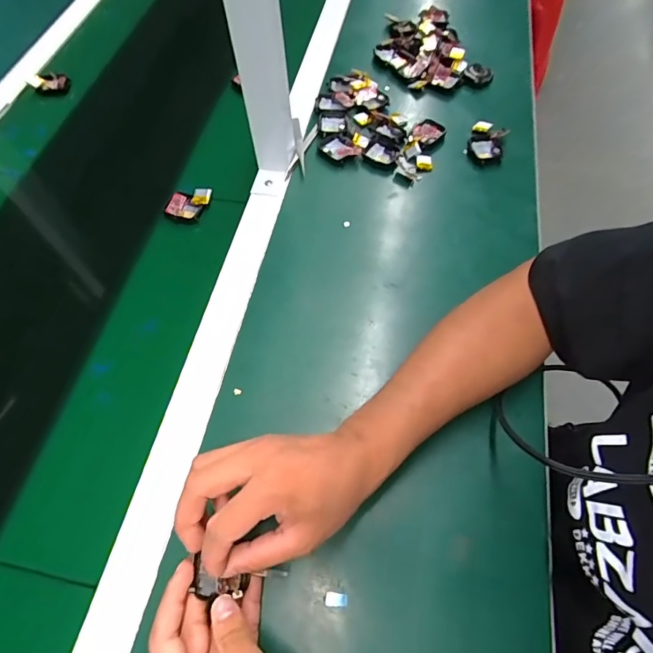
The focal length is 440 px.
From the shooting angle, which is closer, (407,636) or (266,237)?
(407,636)

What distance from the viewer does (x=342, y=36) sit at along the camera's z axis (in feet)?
2.05

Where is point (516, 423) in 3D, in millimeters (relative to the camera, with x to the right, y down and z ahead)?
(167, 85, 389)

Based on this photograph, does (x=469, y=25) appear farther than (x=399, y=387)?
Yes

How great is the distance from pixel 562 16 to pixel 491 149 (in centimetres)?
124.8

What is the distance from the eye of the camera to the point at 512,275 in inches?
15.42

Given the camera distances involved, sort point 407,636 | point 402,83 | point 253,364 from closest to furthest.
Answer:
point 407,636, point 253,364, point 402,83

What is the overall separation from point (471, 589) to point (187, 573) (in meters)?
0.21

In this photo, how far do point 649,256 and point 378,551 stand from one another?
28.9 centimetres

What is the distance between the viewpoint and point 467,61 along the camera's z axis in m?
0.61

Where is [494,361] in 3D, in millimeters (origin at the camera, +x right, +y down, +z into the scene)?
(132, 28, 350)

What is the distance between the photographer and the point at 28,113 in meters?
0.64

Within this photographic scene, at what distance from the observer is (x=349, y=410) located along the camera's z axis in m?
0.40

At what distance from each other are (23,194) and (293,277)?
1.706 feet

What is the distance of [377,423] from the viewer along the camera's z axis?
1.071ft

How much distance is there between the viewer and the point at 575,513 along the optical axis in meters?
0.30

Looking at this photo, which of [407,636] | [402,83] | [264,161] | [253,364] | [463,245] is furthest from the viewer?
[402,83]

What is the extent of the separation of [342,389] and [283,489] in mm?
153

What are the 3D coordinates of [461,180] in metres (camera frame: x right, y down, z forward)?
(0.162, -0.175, 0.533)

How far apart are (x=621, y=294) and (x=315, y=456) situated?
0.24 metres

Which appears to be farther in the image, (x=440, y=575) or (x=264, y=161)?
(x=264, y=161)

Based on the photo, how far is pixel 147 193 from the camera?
2.962 feet

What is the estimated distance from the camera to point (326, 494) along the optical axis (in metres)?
0.29
